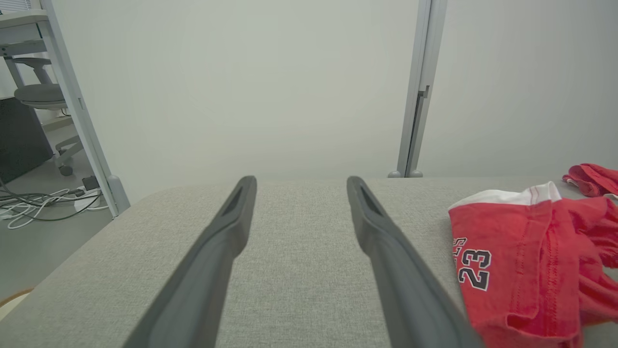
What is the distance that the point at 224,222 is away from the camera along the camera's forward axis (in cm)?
7.7

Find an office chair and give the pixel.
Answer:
[40,94]

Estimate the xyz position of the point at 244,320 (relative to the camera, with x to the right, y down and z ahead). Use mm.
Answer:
(-61, 143, 219)

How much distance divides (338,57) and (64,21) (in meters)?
0.76

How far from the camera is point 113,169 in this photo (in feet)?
2.67

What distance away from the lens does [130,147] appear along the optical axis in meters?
0.77

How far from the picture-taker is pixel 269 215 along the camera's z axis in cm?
36.4

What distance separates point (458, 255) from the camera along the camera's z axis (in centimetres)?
24.5

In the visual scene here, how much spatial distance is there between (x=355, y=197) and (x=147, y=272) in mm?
301

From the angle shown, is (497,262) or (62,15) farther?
(62,15)

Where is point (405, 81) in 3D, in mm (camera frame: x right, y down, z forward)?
(268, -237, 653)

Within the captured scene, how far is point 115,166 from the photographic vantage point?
31.85 inches

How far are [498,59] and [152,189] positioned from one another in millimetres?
1156

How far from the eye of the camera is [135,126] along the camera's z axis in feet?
2.42

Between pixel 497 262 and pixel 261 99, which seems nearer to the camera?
pixel 497 262

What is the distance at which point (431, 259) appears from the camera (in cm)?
26.7

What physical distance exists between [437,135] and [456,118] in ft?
0.23

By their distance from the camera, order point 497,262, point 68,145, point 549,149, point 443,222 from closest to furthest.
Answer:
1. point 497,262
2. point 443,222
3. point 549,149
4. point 68,145
